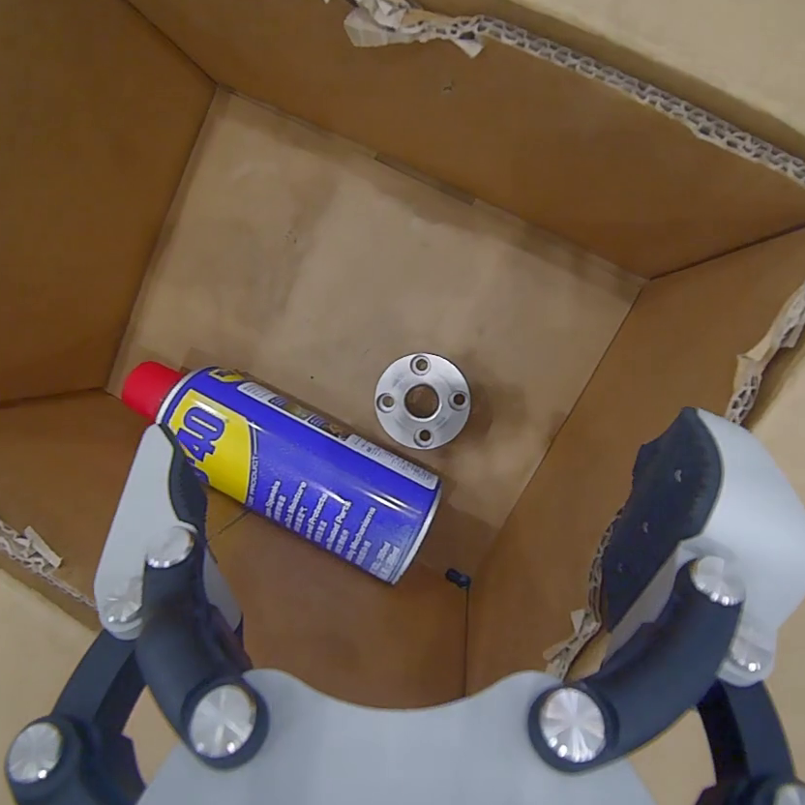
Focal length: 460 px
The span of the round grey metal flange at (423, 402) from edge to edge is 2.1 inches.
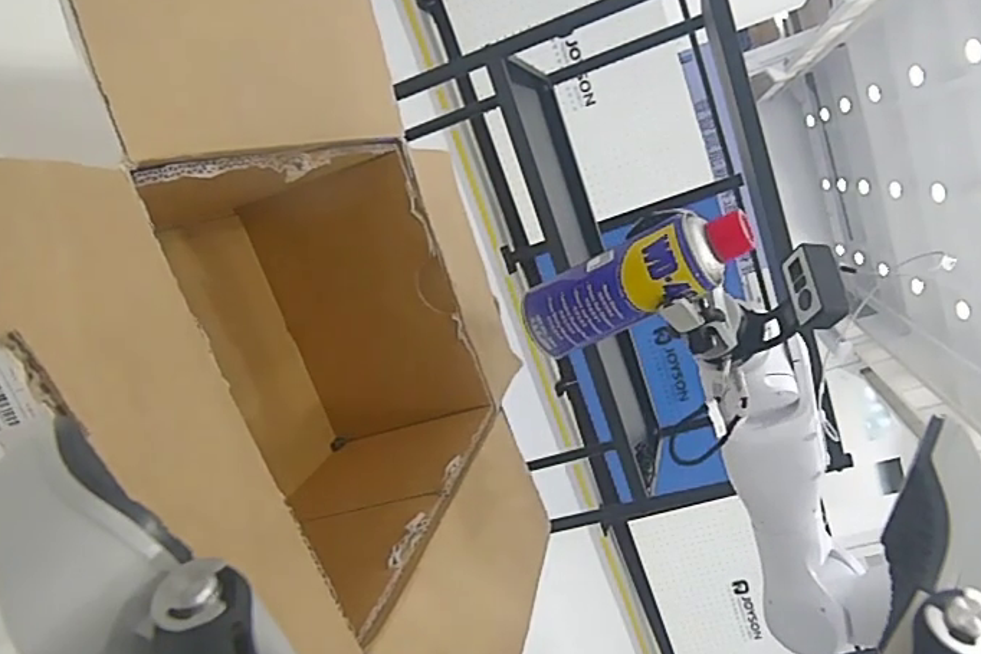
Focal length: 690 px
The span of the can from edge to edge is 2.3 inches.
